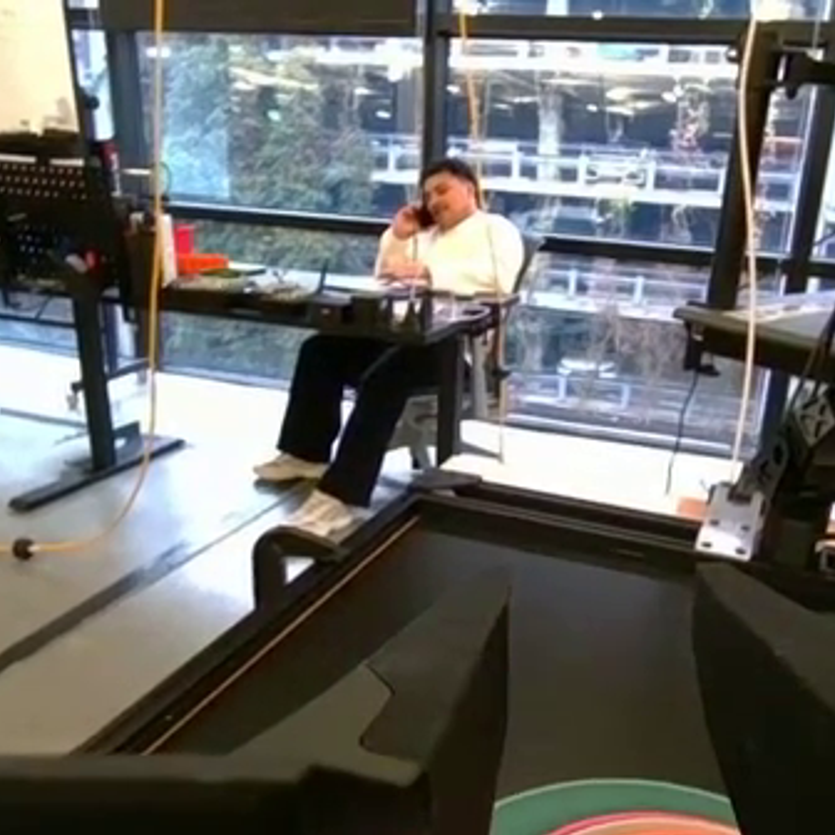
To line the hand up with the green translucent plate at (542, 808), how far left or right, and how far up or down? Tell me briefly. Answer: Approximately 0.2 cm to the left and 25.0 cm down.
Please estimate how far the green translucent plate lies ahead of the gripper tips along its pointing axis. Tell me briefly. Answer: 22.2 cm more.
